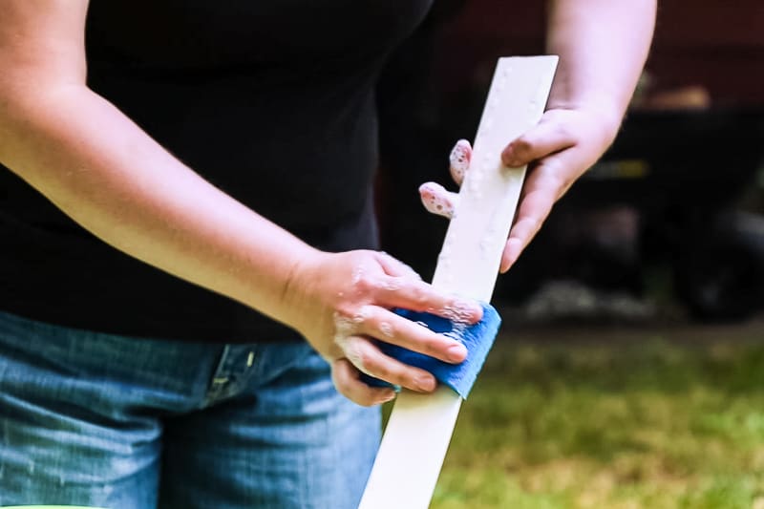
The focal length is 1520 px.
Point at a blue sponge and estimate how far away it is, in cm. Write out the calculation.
Position in the image: (458, 332)
Edge pixels: (362, 374), (495, 337)
Apparent size = √((495 - 362)² + (374 - 337)²) = 138 px
Real size ≈ 11.0 cm
Distance from the camera = focal length · real size / apparent size = 1520 · 11.0 / 138 = 121.2 cm
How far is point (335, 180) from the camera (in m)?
1.543
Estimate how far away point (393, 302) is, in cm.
117.6
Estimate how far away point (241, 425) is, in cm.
156.0
